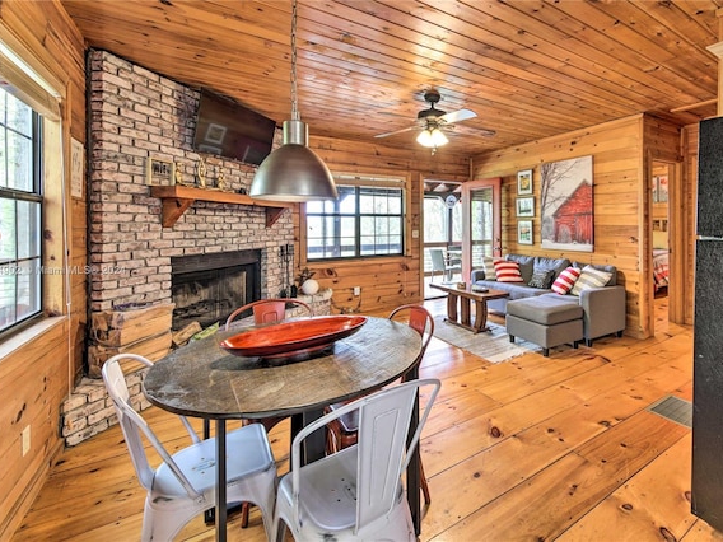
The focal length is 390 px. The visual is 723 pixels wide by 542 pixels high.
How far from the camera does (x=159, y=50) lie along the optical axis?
106 inches

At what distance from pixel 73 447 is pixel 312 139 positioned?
13.4 ft

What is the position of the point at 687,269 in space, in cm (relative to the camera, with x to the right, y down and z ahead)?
(416, -2, 483)

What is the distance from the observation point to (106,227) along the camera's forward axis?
2717mm

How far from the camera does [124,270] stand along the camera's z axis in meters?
2.84

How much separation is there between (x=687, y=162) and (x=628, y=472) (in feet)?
14.7

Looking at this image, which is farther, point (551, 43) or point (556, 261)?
point (556, 261)

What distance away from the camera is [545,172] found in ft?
17.6

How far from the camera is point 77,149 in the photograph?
250 cm

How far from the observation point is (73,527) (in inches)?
68.5

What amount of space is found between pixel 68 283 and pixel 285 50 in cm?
205

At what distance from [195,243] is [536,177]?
15.3ft

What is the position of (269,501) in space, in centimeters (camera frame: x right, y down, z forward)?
(-33, 83, 140)

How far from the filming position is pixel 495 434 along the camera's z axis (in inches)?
95.7

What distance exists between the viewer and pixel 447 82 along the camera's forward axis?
329 centimetres

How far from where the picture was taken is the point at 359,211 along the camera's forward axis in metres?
5.92

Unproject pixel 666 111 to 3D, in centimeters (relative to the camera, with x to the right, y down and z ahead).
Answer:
(331, -173, 412)

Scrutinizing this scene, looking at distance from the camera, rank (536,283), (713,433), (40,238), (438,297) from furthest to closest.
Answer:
(438,297)
(536,283)
(40,238)
(713,433)

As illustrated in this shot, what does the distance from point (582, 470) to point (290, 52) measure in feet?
10.4

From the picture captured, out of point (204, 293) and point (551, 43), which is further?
point (204, 293)

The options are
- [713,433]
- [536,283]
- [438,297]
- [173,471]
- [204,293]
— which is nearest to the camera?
[173,471]

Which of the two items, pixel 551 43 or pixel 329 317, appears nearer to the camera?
pixel 329 317

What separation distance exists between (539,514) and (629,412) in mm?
1429
